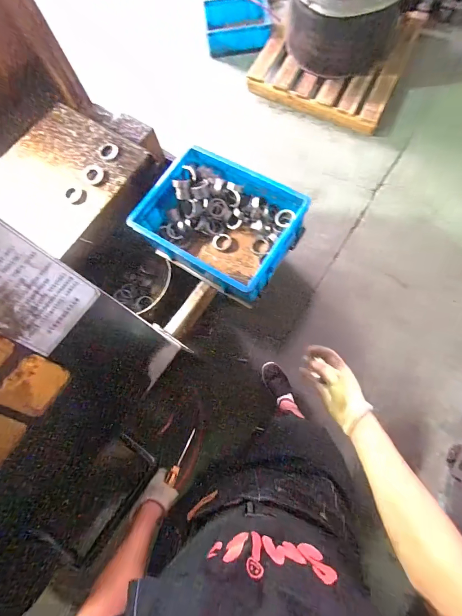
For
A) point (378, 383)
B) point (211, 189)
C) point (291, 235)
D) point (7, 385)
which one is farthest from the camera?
point (378, 383)

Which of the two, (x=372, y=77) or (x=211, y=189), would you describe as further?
(x=372, y=77)

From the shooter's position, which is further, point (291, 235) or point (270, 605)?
point (291, 235)

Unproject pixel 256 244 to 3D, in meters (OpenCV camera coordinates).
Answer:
(0.064, -0.159, 0.784)

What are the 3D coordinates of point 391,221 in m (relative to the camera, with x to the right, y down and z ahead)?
(0.773, -0.418, 1.485)

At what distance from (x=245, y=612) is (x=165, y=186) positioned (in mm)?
754

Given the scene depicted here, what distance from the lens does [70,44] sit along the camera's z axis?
152.2 cm

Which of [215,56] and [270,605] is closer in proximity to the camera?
[270,605]

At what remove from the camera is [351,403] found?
1.661 ft

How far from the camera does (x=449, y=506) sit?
3.900ft

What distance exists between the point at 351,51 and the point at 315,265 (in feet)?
3.720

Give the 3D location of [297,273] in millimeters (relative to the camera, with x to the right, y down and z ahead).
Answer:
(342, -178, 1600)

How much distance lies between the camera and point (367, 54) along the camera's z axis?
63.90 inches

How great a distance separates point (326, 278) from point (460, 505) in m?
1.035

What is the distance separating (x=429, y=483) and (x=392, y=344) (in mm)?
563

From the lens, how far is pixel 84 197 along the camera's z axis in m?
0.754

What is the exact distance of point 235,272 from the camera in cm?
77.6

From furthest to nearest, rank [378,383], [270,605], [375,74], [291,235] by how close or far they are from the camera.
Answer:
[375,74]
[378,383]
[291,235]
[270,605]

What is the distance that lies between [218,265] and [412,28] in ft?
6.344

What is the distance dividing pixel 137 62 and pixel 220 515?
6.836 ft

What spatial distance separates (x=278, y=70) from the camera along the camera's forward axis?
5.847ft

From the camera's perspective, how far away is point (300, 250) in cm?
158.9

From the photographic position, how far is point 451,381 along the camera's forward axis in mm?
1319
